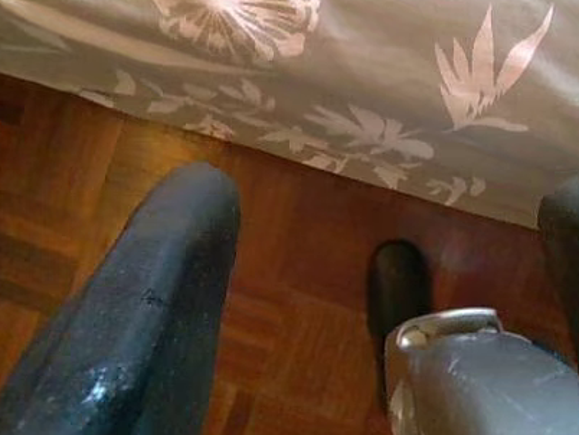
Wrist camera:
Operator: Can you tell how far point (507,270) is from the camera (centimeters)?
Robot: Approximately 64.9 centimeters.
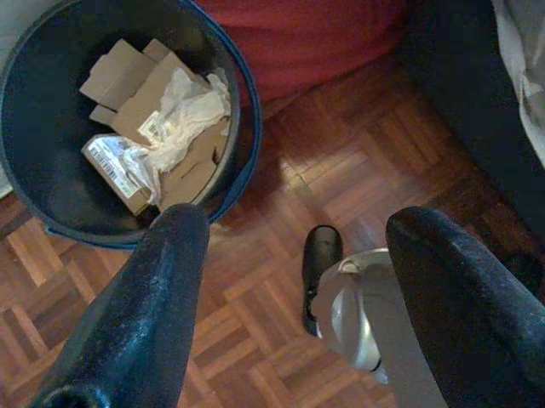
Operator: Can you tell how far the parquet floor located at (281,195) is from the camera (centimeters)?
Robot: Approximately 63.5 centimeters.
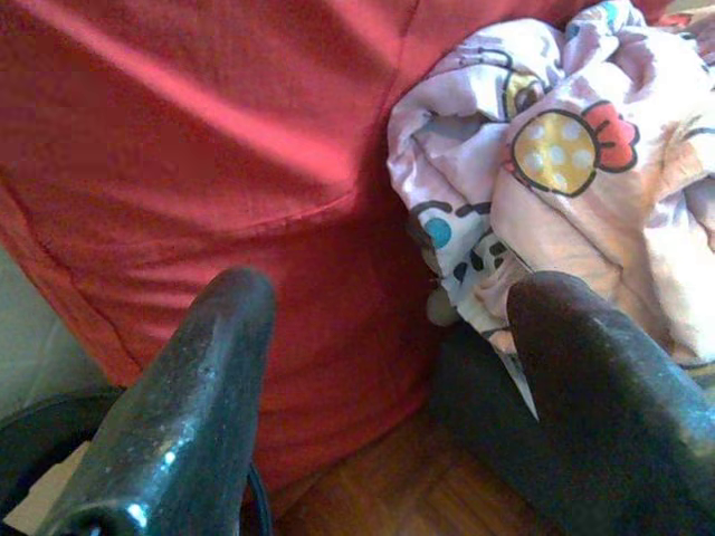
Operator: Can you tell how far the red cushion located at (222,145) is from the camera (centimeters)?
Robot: Approximately 27.6 centimeters.
